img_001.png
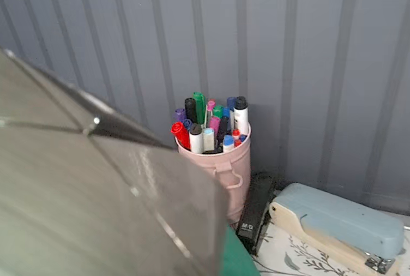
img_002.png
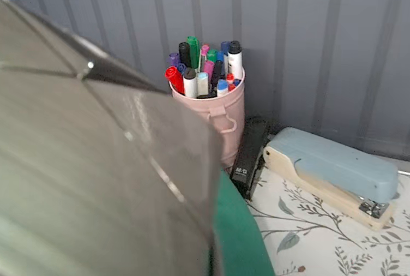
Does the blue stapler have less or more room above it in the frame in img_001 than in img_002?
more
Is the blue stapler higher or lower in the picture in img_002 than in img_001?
higher
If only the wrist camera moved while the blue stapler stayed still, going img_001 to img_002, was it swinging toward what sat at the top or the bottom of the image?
the bottom
